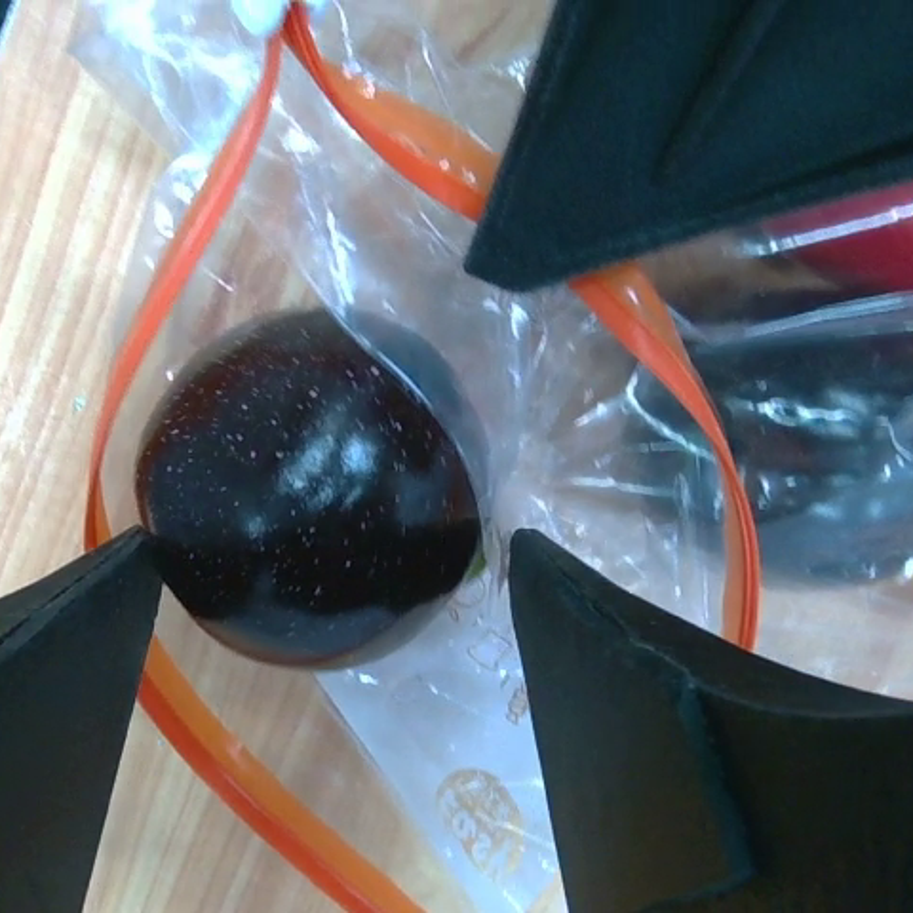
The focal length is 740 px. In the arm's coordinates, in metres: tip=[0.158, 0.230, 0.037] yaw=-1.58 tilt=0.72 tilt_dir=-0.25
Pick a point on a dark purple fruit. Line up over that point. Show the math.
Dark purple fruit: at (309, 512)
Spot straight below the gripper: (333, 548)
Offset right in the picture ≈ -0.007 m
Offset up in the picture ≈ 0.012 m
Picture right, in the arm's axes = (cos(yaw), sin(yaw)) = (cos(-1.58), sin(-1.58)) = (-0.009, -1.000)
Picture up, in the arm's axes = (-sin(yaw), cos(yaw)) = (1.000, -0.009)
Move = offset right · picture right + offset up · picture up = -0.007 · (-0.009, -1.000) + 0.012 · (1.000, -0.009) = (0.012, 0.007) m
Target = tip + move = (0.158, 0.230) + (0.012, 0.007) = (0.170, 0.237) m
Distance to move = √(0.012² + 0.007²) = 0.014 m
Already lined up (within 0.02 m)? 0.014 < 0.02, so yes
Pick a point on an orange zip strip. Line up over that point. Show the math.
Orange zip strip: at (436, 156)
Spot straight below the gripper: (333, 548)
Offset right in the picture ≈ 0.022 m
Offset up in the picture ≈ 0.077 m
Picture right, in the arm's axes = (cos(yaw), sin(yaw)) = (cos(-1.58), sin(-1.58)) = (-0.009, -1.000)
Picture up, in the arm's axes = (-sin(yaw), cos(yaw)) = (1.000, -0.009)
Move = offset right · picture right + offset up · picture up = 0.022 · (-0.009, -1.000) + 0.077 · (1.000, -0.009) = (0.077, -0.023) m
Target = tip + move = (0.158, 0.230) + (0.077, -0.023) = (0.235, 0.207) m
Distance to move = √(0.077² + (-0.023)²) = 0.080 m
Already lined up (within 0.02 m)? 0.080 ≥ 0.02, so no
